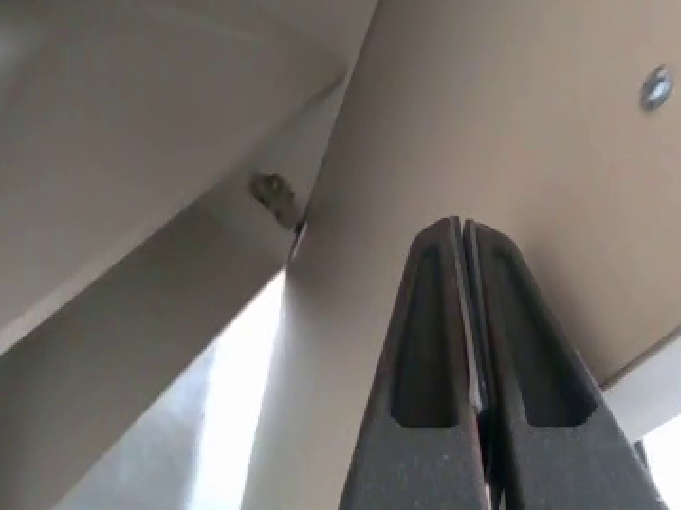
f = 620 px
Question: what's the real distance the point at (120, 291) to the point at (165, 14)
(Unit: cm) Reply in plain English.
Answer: The Euclidean distance from the point at (120, 291) to the point at (165, 14) measures 27.6 centimeters.

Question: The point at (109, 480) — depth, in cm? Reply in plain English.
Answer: The point at (109, 480) lies at roughly 65.2 centimeters from the camera.

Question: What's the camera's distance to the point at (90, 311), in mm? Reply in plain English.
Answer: Looking through the camera, the point at (90, 311) is about 614 millimeters away.

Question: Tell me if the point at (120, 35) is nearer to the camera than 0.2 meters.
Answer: no

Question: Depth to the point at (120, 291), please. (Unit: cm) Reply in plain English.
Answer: The distance from the camera to the point at (120, 291) is 63.5 centimeters.

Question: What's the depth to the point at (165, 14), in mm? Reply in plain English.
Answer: In camera coordinates, the point at (165, 14) has a depth of 486 millimeters.

